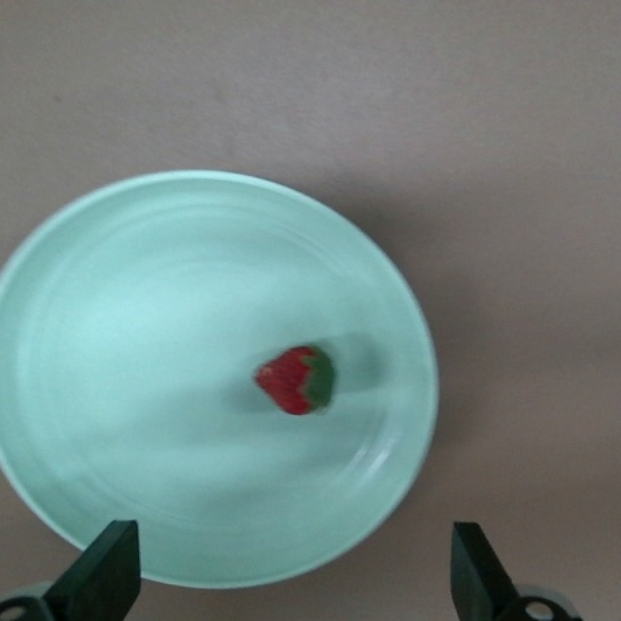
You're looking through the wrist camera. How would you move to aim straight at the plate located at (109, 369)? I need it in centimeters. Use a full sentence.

For a straight-on approach to the plate, shift the end effector 9.3 cm left and 3.8 cm up.

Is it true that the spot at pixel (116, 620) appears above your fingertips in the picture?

No.

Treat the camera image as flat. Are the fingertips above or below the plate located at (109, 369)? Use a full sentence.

In the camera image, the fingertips are below the plate located at (109, 369).

